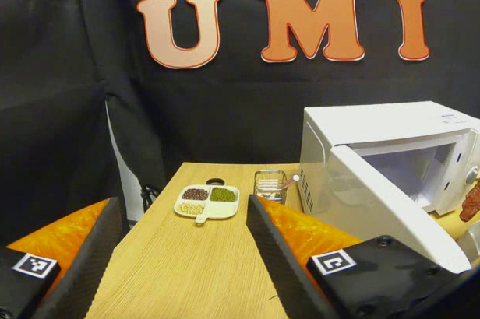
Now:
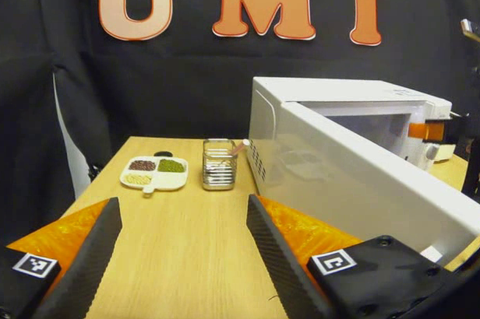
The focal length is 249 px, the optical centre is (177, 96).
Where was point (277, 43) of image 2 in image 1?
[326, 65]
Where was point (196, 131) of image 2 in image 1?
[249, 156]
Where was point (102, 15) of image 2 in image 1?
[150, 44]
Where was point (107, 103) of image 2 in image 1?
[161, 128]
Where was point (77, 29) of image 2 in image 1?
[126, 57]
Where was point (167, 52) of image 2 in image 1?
[218, 79]
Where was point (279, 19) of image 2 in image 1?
[327, 41]
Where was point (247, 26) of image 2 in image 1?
[295, 50]
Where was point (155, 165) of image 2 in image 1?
[207, 193]
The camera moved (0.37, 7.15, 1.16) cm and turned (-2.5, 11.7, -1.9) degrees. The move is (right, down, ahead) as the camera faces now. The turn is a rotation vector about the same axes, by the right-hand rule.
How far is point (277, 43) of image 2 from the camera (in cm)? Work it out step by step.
Match in image 1: (326, 65)
Lens distortion: too large to triangulate
Estimated depth ≈ 79.0 cm
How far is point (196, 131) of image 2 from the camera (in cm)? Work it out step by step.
Match in image 1: (249, 156)
Lens distortion: too large to triangulate
Estimated depth ≈ 94.4 cm
